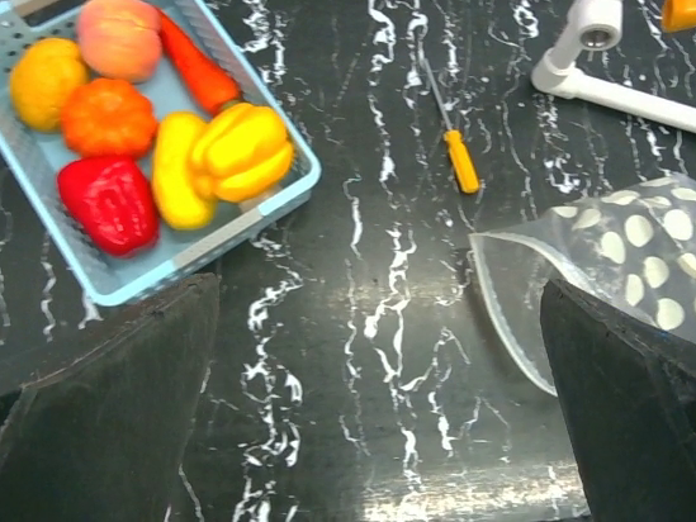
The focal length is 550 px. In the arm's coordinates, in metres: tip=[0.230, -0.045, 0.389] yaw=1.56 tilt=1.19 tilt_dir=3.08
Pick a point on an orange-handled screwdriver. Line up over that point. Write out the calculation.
Orange-handled screwdriver: pixel (457, 148)
Spot straight below the gripper: (333, 365)
Offset right in the picture: about 0.120 m
Offset up in the picture: about 0.214 m
Picture right, in the arm's axes = (cos(yaw), sin(yaw)) = (cos(1.56), sin(1.56)) = (0.011, 1.000)
Picture up, in the arm's axes = (-sin(yaw), cos(yaw)) = (-1.000, 0.011)
Move = offset right * picture right + offset up * picture up = 0.120 * (0.011, 1.000) + 0.214 * (-1.000, 0.011) = (-0.213, 0.122) m
New position = tip + move = (0.230, -0.045) + (-0.213, 0.122) = (0.017, 0.077) m
Distance to move = sqrt((-0.213)^2 + 0.122^2) = 0.245 m
Lined up already (within 0.02 m)? 0.245 >= 0.02, so no
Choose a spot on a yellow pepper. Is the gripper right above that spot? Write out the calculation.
Yellow pepper: pixel (244, 148)
Spot straight below the gripper: (333, 365)
Offset right in the picture: about -0.080 m
Offset up in the picture: about 0.162 m
Picture right, in the arm's axes = (cos(yaw), sin(yaw)) = (cos(1.56), sin(1.56)) = (0.011, 1.000)
Picture up, in the arm's axes = (-sin(yaw), cos(yaw)) = (-1.000, 0.011)
Move = offset right * picture right + offset up * picture up = -0.080 * (0.011, 1.000) + 0.162 * (-1.000, 0.011) = (-0.163, -0.078) m
New position = tip + move = (0.230, -0.045) + (-0.163, -0.078) = (0.067, -0.123) m
Distance to move = sqrt((-0.163)^2 + (-0.078)^2) = 0.181 m
Lined up (within 0.02 m)? 0.181 >= 0.02, so no
